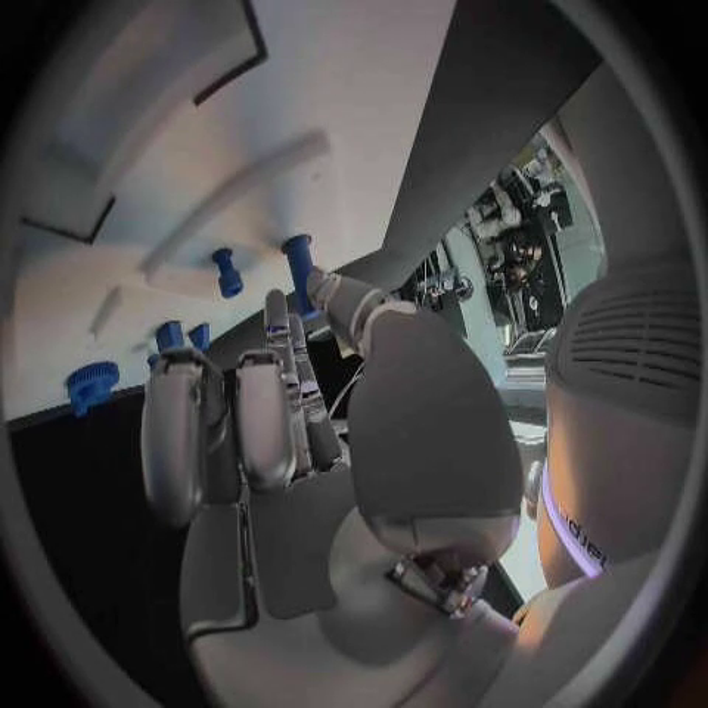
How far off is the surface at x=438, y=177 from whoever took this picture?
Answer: 0.131 metres
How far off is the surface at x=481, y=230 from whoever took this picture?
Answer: 1.977 metres
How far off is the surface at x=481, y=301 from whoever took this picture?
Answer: 2.607 metres
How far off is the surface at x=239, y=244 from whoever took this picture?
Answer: 0.097 metres
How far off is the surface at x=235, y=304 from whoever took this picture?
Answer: 0.167 metres
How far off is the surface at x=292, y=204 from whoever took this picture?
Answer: 0.094 metres
